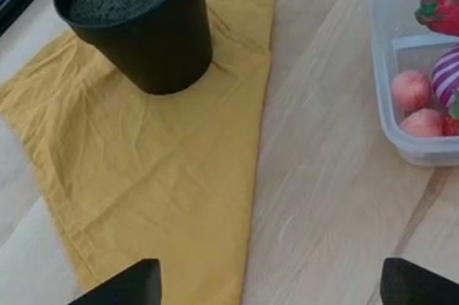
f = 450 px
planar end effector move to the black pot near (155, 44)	7.1cm left and 5.5cm up
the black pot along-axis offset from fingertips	26.0cm
